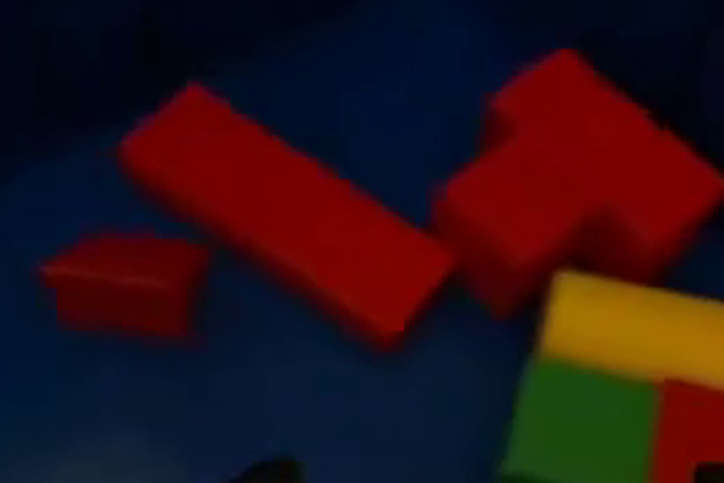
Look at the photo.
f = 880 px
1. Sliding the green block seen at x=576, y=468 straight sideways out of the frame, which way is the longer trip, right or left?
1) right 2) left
2
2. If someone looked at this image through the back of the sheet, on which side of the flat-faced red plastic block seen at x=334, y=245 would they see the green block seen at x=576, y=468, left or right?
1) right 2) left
2
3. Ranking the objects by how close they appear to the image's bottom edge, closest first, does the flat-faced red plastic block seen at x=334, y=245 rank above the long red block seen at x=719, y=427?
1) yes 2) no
2
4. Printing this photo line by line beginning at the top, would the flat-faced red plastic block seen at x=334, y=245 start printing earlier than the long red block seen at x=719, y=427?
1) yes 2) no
1
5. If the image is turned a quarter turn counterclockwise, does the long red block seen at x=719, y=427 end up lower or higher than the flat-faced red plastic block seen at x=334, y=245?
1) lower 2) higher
2
